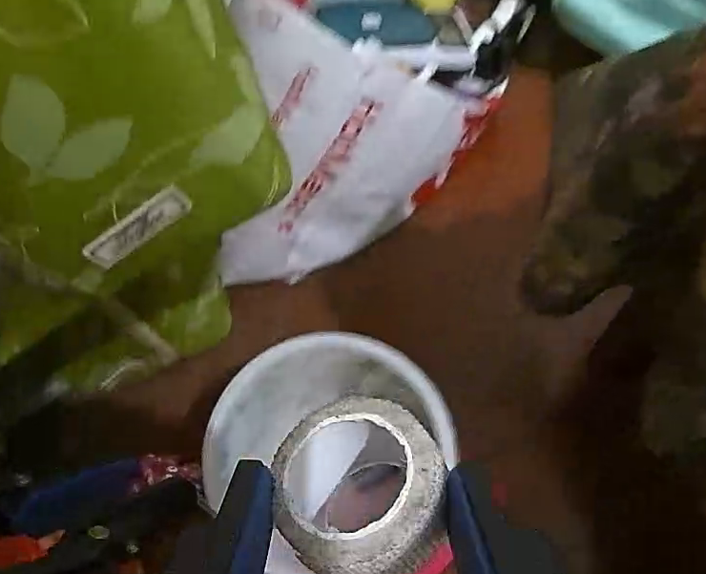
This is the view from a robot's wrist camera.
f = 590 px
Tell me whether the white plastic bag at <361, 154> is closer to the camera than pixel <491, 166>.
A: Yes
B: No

A

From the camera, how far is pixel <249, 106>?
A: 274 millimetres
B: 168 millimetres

A

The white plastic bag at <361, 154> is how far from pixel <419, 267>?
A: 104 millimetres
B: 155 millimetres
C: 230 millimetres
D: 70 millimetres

B

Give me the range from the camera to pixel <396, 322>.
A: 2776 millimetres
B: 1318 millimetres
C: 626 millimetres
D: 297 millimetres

C

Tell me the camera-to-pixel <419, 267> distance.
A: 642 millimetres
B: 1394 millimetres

A

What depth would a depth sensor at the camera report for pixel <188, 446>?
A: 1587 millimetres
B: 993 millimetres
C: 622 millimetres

C

